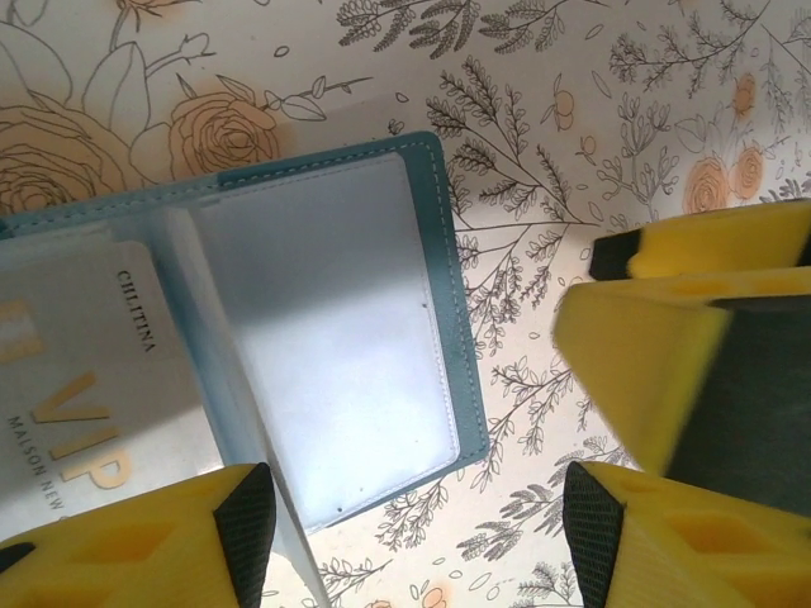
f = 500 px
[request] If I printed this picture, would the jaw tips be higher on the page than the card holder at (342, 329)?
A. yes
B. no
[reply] B
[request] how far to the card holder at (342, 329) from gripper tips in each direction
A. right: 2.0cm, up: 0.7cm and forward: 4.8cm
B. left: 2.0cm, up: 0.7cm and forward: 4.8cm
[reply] B
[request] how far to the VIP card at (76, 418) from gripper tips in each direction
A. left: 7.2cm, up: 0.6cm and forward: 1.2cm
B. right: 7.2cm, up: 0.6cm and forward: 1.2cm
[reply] A
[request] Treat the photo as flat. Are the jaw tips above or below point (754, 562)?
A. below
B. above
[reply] B
